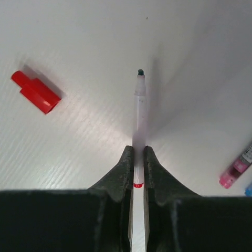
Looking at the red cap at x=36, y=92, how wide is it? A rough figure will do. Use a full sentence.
The estimated width of the red cap at x=36, y=92 is 15 millimetres.

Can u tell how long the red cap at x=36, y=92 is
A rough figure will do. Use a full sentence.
The longest side of the red cap at x=36, y=92 is approximately 34 millimetres.

